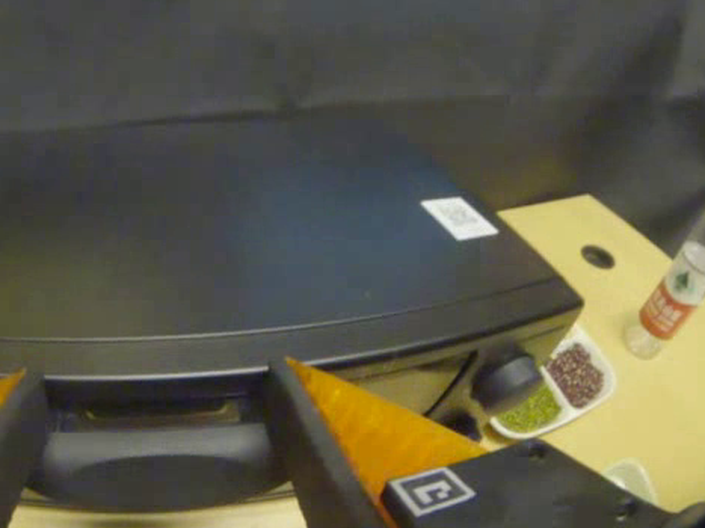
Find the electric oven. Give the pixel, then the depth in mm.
<201, 263>, 197mm
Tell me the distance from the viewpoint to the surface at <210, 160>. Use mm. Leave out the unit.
277
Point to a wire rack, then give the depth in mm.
Wire rack not found
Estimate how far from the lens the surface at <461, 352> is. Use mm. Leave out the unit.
197
